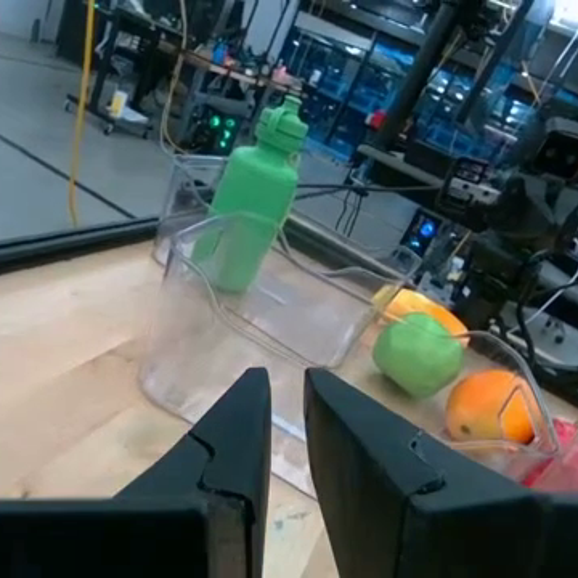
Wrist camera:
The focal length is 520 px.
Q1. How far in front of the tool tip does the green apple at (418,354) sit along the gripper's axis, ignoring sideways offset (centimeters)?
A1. Looks like 33.1 cm.

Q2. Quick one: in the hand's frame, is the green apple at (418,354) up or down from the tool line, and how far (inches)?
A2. It's 6.2 in down in the gripper's frame.

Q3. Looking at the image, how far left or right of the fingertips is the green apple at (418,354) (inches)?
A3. My estimate is 6.0 in to the right.

